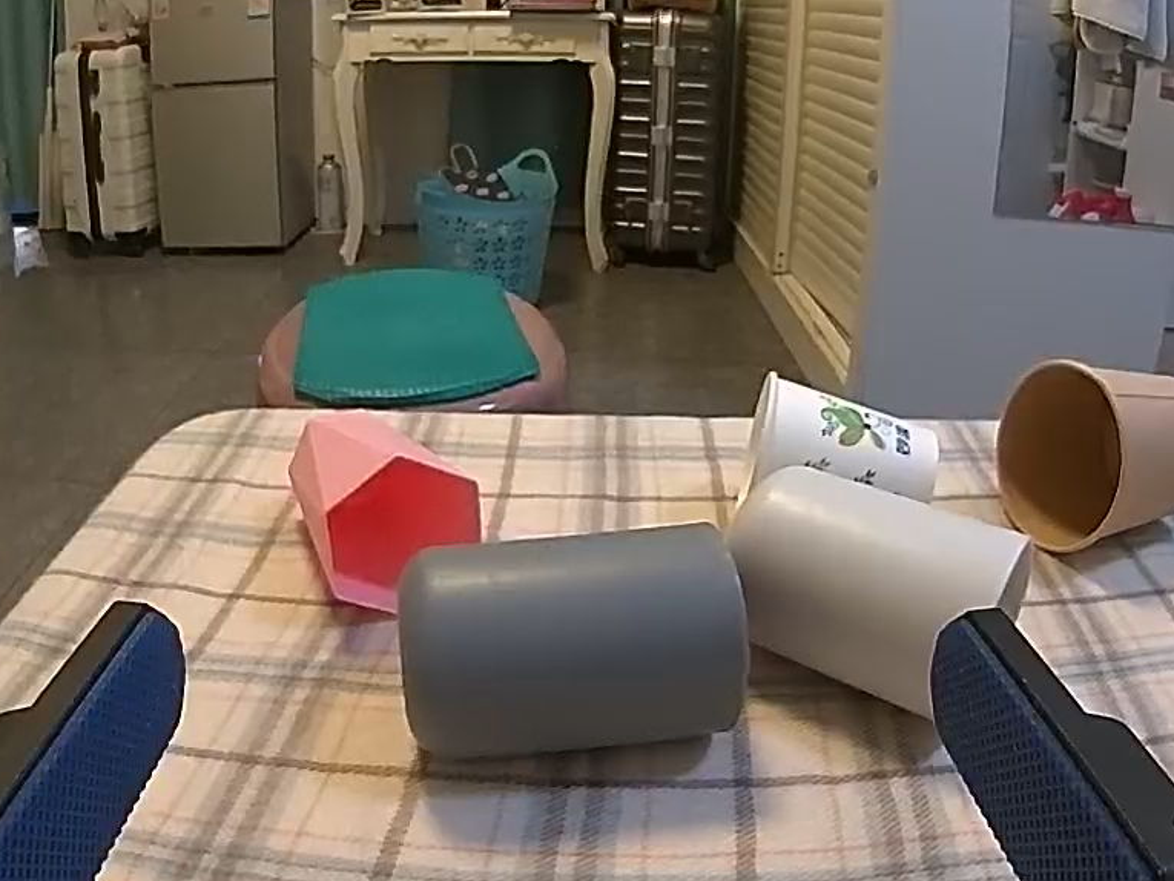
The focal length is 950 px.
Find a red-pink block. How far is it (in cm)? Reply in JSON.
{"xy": [379, 501], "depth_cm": 34.2}
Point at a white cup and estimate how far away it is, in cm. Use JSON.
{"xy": [858, 576], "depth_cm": 29.4}
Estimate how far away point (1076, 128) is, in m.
1.369
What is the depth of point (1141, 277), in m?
1.422
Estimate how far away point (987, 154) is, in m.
1.361
